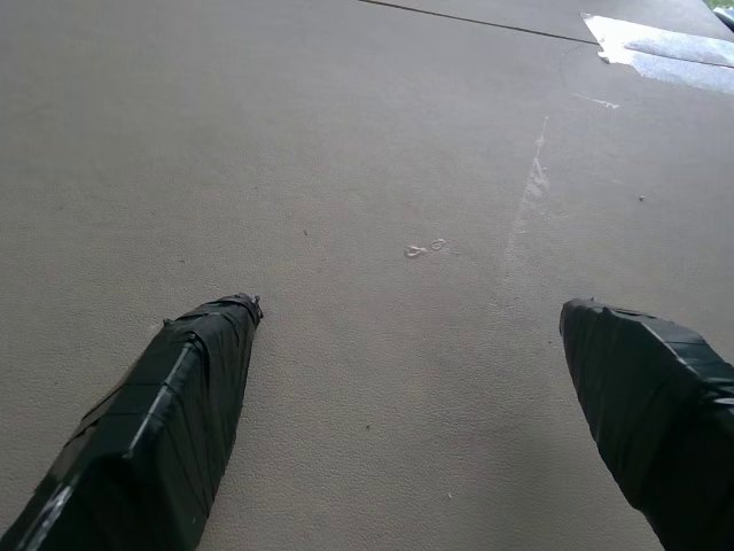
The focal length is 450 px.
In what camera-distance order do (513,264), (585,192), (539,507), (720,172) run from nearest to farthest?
(539,507), (513,264), (585,192), (720,172)

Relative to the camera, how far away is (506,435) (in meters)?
0.10

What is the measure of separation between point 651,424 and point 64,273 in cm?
12.6

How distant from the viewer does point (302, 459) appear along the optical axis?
9.1 centimetres

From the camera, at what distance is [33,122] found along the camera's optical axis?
14.1 cm

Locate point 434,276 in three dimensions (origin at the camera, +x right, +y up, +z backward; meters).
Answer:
(0.021, 0.000, -0.129)

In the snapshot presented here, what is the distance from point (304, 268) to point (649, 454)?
0.282 ft

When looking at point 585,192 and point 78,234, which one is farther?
point 585,192

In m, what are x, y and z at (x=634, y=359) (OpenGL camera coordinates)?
(0.044, -0.013, -0.072)

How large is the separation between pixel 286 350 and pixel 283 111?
100 mm

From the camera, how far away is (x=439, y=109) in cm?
18.6

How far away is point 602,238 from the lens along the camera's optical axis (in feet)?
0.50

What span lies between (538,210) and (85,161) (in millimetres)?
146

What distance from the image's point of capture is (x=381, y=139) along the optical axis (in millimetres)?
166

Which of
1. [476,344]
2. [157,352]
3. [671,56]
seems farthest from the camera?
[671,56]

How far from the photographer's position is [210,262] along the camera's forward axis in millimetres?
119

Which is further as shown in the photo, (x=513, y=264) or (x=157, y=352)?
(x=513, y=264)

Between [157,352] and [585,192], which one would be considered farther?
[585,192]

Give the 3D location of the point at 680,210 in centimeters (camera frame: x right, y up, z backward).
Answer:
(12.2, 2.5, -16.9)

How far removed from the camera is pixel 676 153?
198 mm

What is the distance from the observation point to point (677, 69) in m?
0.26

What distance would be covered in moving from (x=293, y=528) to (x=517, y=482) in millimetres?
47

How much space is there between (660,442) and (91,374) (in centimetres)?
10.6
